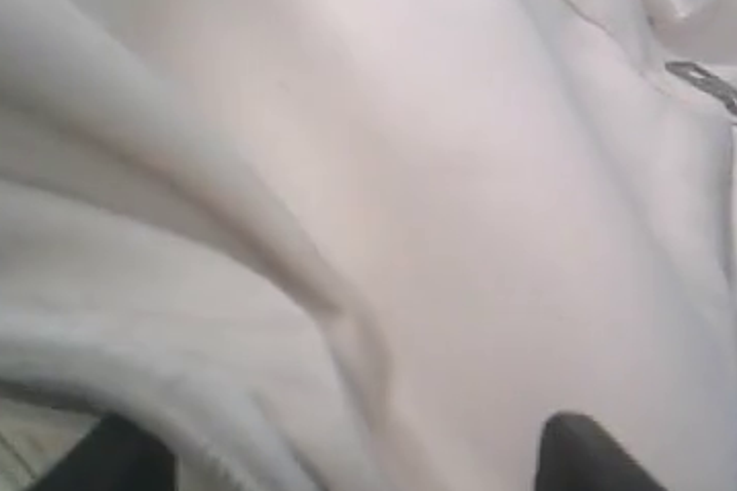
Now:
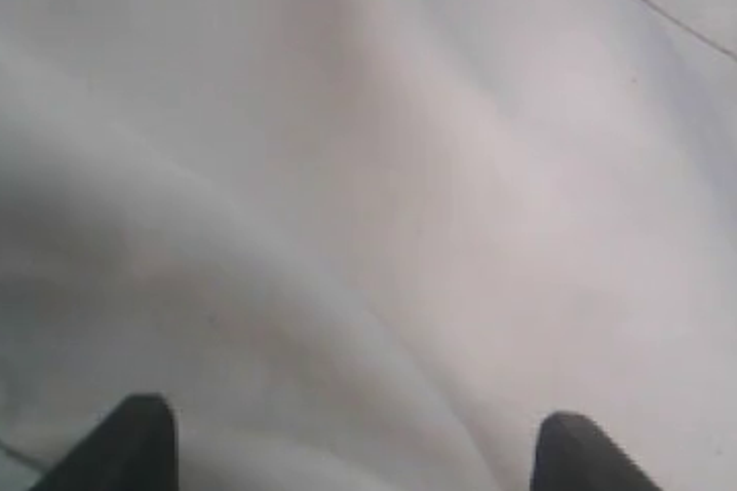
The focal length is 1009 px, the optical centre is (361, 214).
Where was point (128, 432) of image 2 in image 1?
on the gripper
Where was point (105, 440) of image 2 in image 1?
on the gripper
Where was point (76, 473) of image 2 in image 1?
on the gripper
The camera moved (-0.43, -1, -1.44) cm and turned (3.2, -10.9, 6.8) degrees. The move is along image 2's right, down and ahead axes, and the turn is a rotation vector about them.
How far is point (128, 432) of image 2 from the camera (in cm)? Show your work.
Same point in image 1: it moves with the camera, so can't triangulate
Depth ≈ 10.4 cm
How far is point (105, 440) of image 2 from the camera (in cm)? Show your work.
Same point in image 1: it moves with the camera, so can't triangulate
Depth ≈ 10.2 cm
